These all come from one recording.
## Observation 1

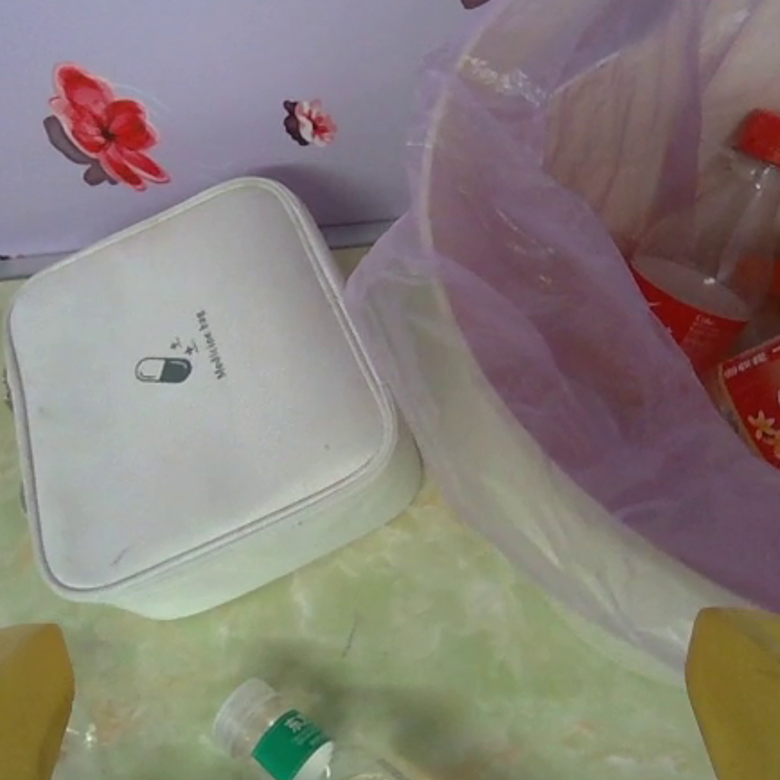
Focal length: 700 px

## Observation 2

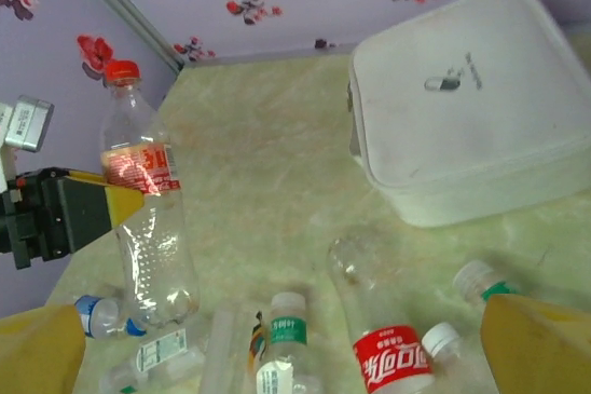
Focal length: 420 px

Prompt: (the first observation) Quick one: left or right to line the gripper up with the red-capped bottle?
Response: right

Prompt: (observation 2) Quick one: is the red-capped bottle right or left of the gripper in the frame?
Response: left

